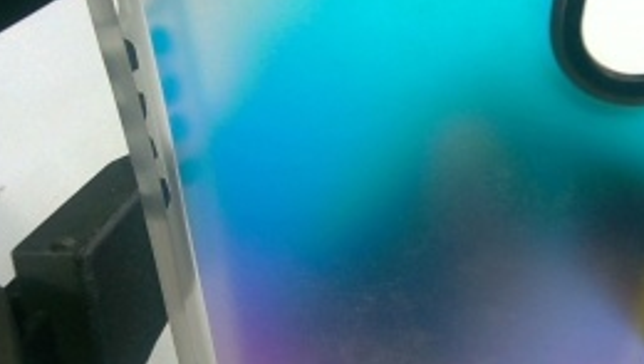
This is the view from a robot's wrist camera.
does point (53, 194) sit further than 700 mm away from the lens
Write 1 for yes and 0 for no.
0
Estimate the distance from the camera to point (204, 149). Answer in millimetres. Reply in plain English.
It's about 70 mm away.
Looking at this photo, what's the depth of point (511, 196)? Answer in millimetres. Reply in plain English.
That's 67 mm.
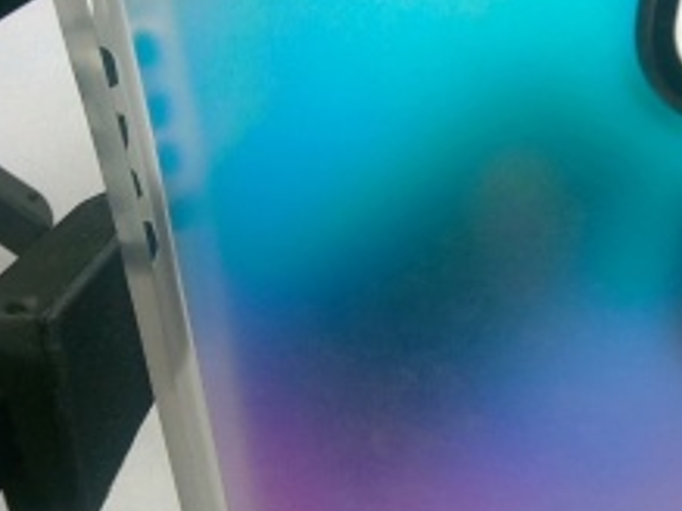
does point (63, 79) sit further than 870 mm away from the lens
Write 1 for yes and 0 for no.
0
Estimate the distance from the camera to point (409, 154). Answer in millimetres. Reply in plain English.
It's about 68 mm away.
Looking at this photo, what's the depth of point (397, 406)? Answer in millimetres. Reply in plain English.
That's 83 mm.
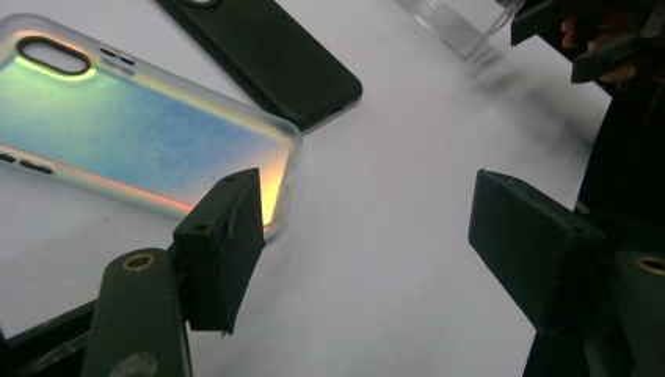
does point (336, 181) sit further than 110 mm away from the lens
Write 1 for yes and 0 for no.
1
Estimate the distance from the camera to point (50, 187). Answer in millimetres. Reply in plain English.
It's about 136 mm away.
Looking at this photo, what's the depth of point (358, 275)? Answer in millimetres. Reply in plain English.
That's 170 mm.
